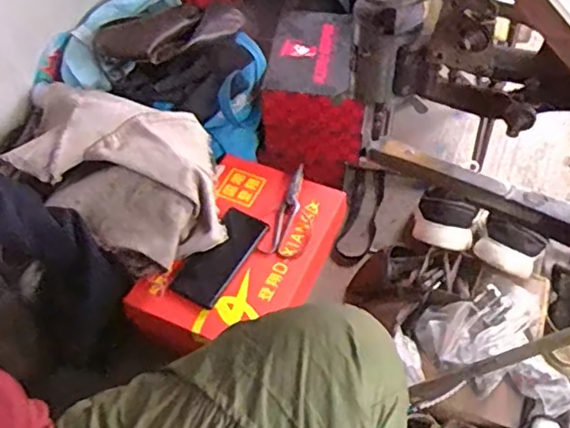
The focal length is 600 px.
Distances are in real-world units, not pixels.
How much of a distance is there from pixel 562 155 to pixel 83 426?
0.926m

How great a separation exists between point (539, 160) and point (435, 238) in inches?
13.70

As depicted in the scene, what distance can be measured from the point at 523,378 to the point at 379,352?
1.319 ft

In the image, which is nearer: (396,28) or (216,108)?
(396,28)

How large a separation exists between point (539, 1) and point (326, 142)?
579mm

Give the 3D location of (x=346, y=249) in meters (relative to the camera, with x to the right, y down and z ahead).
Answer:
(0.100, 0.057, 0.982)

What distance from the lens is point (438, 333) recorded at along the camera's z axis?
79.0cm

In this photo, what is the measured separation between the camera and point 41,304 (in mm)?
777

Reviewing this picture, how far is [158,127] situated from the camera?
80.7 cm

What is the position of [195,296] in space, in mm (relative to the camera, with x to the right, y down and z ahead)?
(-120, 110, 804)

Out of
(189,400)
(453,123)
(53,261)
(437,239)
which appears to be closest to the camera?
(189,400)

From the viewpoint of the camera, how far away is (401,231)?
0.983 metres

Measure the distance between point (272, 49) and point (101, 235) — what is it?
388mm

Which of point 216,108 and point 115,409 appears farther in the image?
point 216,108

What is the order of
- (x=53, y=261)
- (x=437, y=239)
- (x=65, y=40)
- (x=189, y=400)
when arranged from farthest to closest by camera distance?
(x=65, y=40) → (x=437, y=239) → (x=53, y=261) → (x=189, y=400)

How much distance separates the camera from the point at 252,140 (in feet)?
3.175

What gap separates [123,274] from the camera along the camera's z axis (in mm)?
789

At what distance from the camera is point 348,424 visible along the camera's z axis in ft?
1.390

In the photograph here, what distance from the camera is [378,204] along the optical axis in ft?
3.342

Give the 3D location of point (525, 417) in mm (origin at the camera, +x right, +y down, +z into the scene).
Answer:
(301, 254, 749)

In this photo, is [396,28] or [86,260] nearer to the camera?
[396,28]

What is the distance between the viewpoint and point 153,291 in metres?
0.796

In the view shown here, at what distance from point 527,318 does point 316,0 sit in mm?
604
